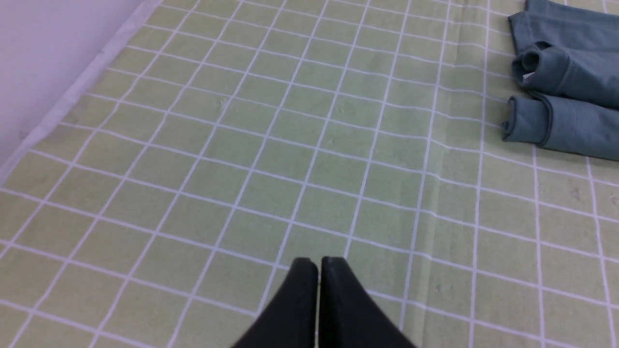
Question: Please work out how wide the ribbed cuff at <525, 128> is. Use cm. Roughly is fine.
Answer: 3 centimeters.

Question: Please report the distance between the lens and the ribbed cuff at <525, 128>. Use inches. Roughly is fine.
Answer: 15 inches.

